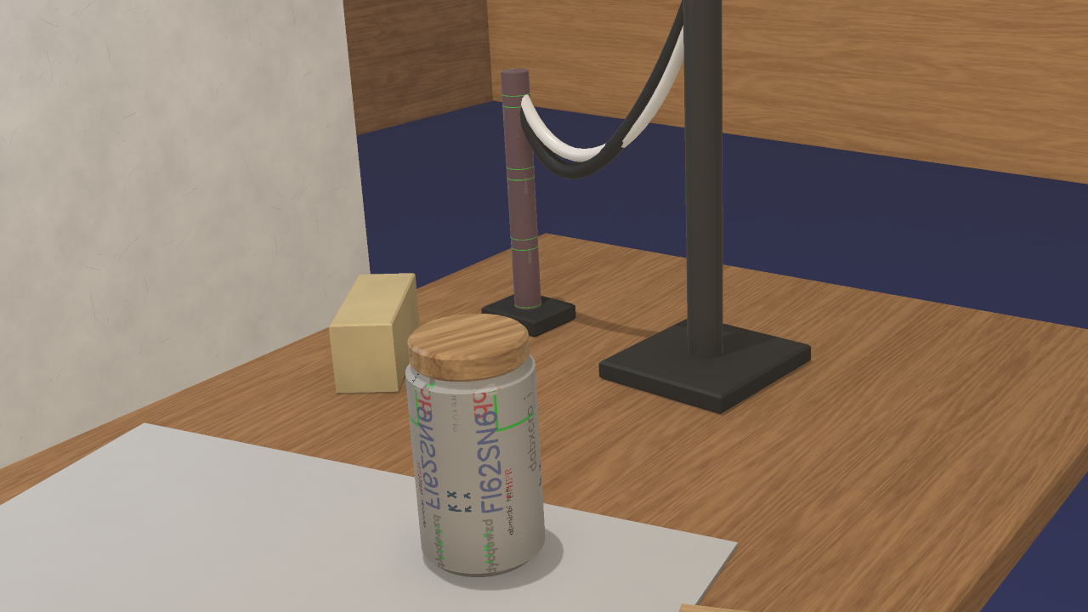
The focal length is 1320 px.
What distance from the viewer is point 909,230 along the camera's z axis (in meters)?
3.459

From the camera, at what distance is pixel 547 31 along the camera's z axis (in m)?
5.043

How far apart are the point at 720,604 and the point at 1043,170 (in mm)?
3493

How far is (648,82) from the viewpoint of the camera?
3.103ft

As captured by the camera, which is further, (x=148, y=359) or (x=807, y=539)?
(x=148, y=359)

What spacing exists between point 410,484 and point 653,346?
0.825 ft

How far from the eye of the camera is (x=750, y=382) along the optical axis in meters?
0.941

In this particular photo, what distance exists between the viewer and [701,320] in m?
0.969

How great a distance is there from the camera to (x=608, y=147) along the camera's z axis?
3.244 feet

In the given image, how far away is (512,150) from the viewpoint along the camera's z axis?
1052 mm

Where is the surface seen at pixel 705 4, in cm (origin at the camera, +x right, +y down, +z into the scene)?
(10.9, -20.3, 88.9)

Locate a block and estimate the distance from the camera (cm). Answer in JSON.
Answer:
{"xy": [374, 333], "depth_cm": 96.9}

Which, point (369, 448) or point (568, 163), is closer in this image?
point (369, 448)

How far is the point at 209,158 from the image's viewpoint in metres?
1.336

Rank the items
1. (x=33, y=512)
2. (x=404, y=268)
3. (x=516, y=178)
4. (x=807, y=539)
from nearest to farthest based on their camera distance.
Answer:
(x=807, y=539), (x=33, y=512), (x=516, y=178), (x=404, y=268)

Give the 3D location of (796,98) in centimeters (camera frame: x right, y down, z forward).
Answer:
(83.9, -68.9, 437.0)

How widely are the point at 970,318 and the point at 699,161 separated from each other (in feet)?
0.978

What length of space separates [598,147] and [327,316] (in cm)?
59.9
